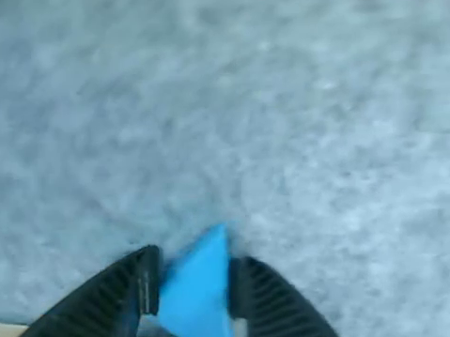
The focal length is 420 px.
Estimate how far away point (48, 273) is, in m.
0.123
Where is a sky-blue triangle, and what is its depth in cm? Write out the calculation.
Position in the image: (198, 297)
Edge pixels: (159, 303), (227, 298)
Size in the image = sqrt((227 - 159)^2 + (303 - 298)^2) = 68 px
Actual size: about 1.8 cm
Depth = focal length * actual size / size in the image = 420 * 1.8 / 68 = 11.1 cm
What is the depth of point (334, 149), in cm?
10.7
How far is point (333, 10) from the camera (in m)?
0.097
